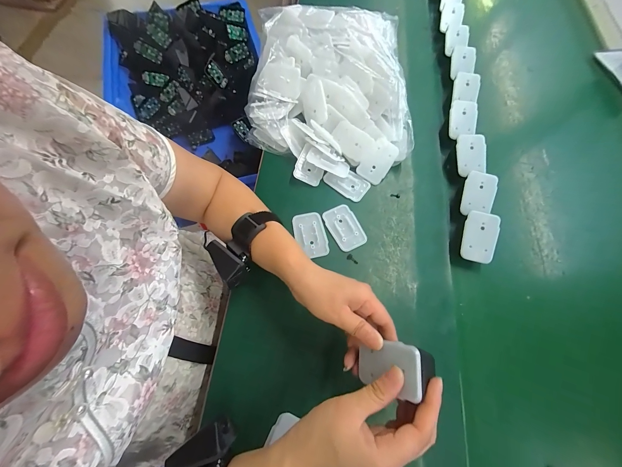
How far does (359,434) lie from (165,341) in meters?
0.198

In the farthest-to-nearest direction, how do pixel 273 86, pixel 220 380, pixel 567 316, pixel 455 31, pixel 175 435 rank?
1. pixel 567 316
2. pixel 455 31
3. pixel 273 86
4. pixel 175 435
5. pixel 220 380

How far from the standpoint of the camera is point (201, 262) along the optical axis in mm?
446

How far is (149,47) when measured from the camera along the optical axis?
65.3 cm

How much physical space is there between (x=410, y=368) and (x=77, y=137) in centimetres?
30.7

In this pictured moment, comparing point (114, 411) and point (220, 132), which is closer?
point (114, 411)

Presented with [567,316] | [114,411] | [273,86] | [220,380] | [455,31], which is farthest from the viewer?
[567,316]

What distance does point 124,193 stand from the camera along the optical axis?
0.694 ft

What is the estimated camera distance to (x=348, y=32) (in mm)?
446

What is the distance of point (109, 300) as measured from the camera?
21.6 cm

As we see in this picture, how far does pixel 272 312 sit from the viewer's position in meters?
0.331

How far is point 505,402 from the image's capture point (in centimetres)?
59.4

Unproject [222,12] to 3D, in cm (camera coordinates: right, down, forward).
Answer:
(-23.6, -59.1, 69.8)

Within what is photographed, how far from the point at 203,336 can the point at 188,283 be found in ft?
0.253

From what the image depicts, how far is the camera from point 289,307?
1.086 ft

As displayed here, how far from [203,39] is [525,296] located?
1053mm

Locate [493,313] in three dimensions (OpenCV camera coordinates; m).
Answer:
(0.483, 0.211, 0.689)

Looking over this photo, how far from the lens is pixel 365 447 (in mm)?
201

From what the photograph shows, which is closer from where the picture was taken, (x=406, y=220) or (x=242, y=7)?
(x=406, y=220)

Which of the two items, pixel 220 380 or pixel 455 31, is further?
pixel 455 31

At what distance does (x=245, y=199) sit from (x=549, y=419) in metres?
0.748

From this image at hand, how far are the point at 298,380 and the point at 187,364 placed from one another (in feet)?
0.480

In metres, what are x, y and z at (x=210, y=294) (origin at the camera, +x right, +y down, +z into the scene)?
(-0.154, 0.093, 0.399)
